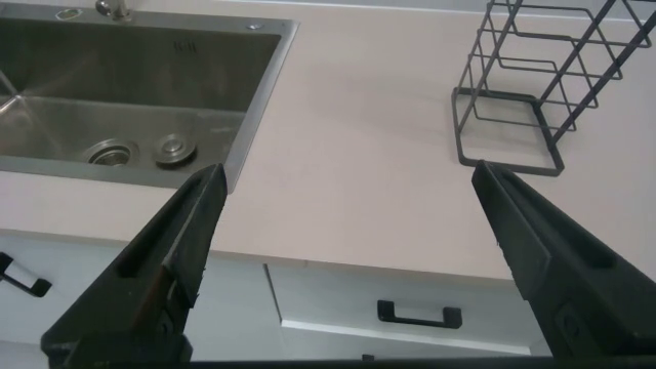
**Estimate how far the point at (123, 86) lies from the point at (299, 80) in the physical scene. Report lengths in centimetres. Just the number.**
44.2

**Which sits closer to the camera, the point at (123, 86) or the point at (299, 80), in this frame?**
point at (299, 80)

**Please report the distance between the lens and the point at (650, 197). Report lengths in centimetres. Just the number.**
37.7

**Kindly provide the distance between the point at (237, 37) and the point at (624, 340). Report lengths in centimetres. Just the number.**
66.9

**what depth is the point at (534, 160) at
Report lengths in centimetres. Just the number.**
40.5

